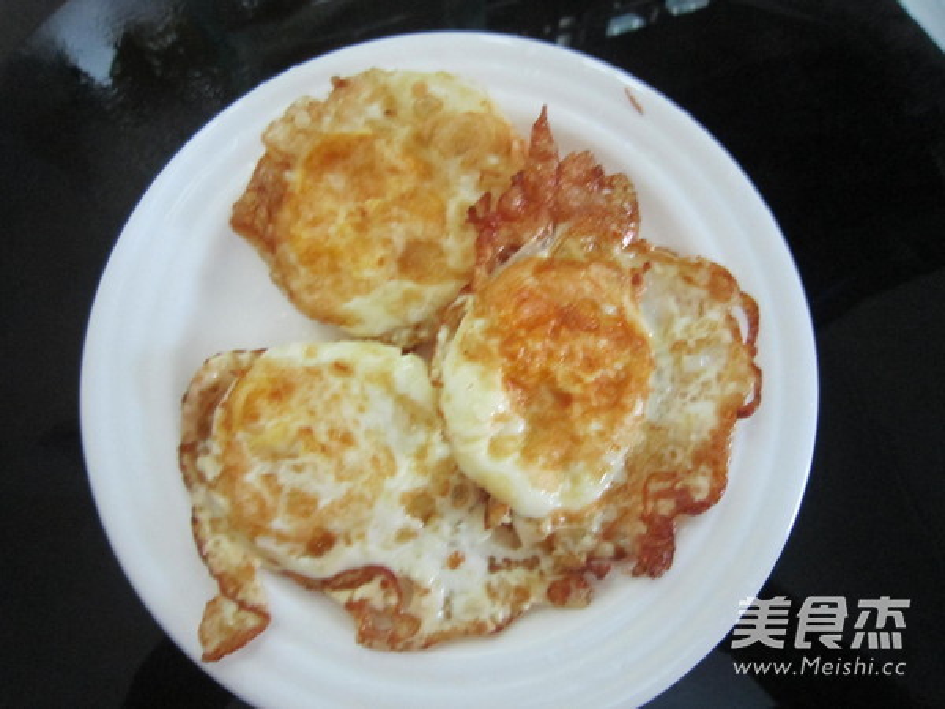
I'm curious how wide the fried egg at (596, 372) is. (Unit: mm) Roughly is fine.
93 mm
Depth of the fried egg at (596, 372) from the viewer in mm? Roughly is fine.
319 mm
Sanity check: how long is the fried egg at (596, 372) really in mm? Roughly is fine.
135 mm
